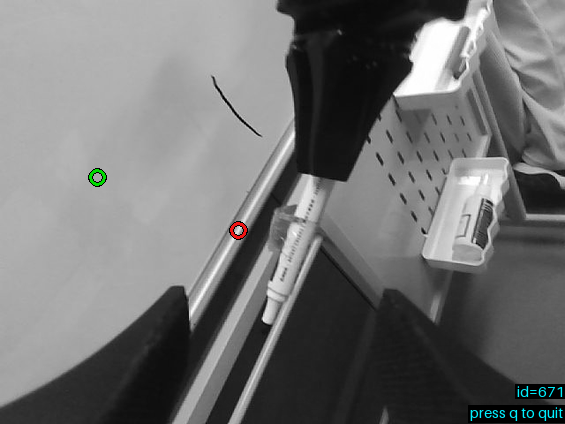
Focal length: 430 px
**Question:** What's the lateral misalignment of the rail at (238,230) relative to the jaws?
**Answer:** left: 0.032 metres

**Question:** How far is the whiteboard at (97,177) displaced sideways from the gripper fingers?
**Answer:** left: 0.112 metres

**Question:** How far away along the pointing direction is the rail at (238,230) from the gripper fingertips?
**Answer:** 0.220 metres

